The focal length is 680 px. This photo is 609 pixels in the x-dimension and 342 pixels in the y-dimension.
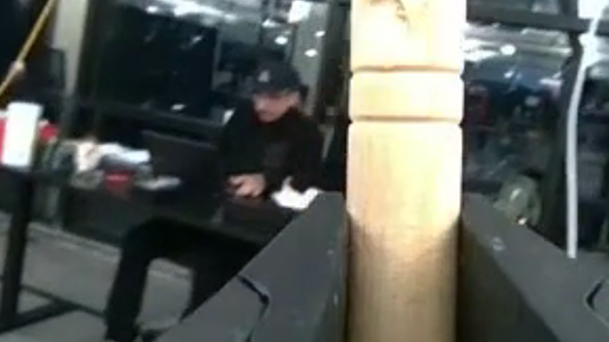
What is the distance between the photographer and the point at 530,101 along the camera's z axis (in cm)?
348.6

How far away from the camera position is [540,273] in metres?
0.08

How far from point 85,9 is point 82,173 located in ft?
6.30

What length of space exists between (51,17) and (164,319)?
84.59 inches

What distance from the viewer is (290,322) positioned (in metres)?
0.07

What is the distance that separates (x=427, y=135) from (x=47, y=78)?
443.5 cm

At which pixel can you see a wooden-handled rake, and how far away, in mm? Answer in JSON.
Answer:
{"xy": [402, 175], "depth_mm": 99}

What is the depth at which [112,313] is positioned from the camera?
108.29 inches

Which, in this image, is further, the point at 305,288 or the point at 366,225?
the point at 366,225

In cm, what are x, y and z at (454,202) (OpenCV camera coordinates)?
(2.2, 0.5, 10.1)

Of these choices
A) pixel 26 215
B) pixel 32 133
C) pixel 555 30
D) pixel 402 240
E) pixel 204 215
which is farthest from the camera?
pixel 555 30

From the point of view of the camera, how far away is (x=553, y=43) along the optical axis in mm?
3400

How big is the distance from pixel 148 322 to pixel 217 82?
1471 mm

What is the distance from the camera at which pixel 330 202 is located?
10.2cm

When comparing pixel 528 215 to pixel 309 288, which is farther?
pixel 528 215

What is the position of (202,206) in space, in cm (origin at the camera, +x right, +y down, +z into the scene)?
(-33.0, 11.2, 225.8)

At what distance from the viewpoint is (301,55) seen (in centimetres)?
371.6

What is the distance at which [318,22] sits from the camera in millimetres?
3655
